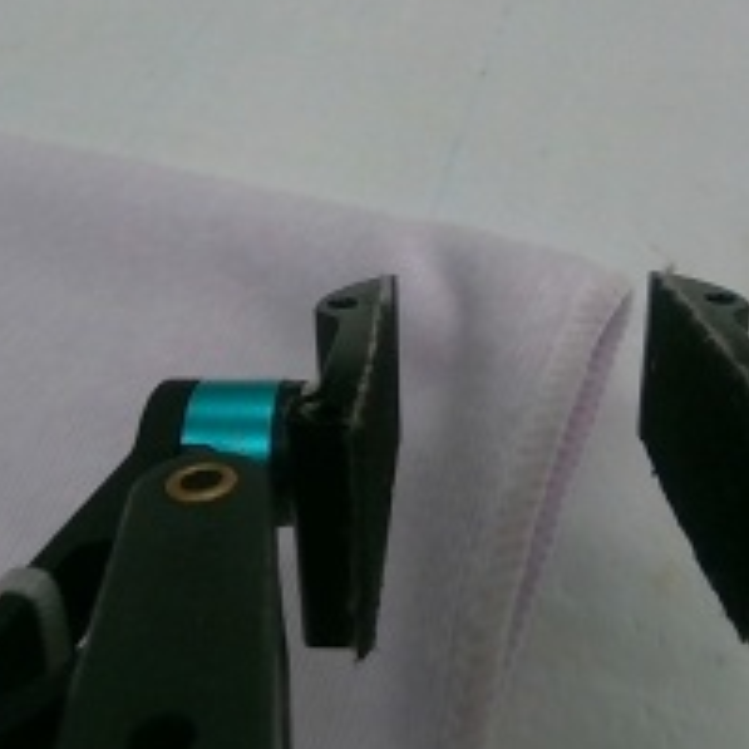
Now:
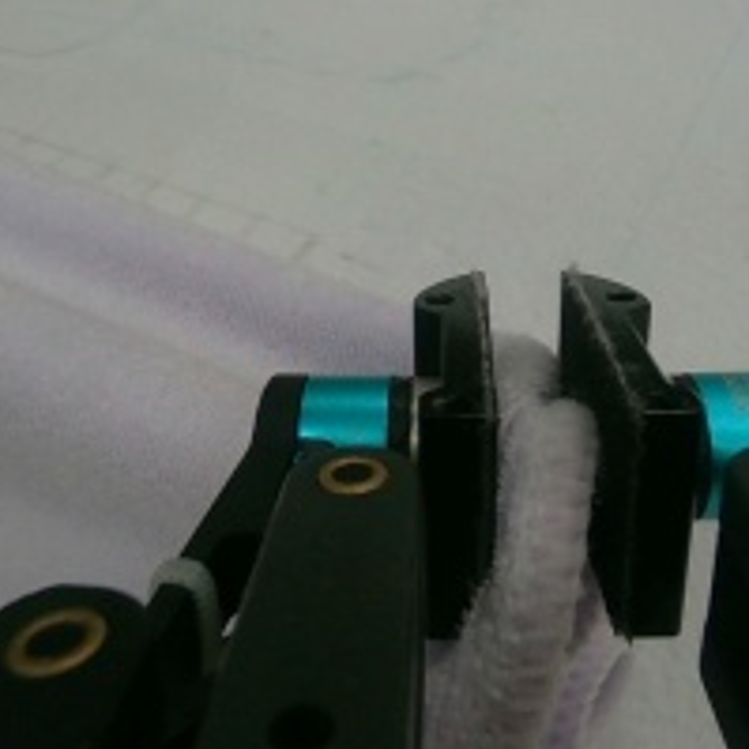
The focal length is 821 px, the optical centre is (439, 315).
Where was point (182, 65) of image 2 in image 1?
out of view
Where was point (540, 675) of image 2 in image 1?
moved
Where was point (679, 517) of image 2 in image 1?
on the gripper
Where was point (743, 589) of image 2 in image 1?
on the gripper
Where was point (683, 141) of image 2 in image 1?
hidden
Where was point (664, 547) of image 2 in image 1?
on the gripper
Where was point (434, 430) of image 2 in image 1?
on the gripper
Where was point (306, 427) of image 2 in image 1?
on the gripper
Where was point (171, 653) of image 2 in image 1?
on the gripper
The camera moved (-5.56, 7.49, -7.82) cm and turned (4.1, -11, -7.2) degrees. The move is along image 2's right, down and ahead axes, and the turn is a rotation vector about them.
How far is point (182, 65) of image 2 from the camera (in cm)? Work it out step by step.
In image 1: out of view, so can't triangulate
Depth by eye: about 27.7 cm
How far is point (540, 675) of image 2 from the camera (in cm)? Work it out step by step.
In image 1: it moved, so can't triangulate
Depth by eye: about 8.3 cm
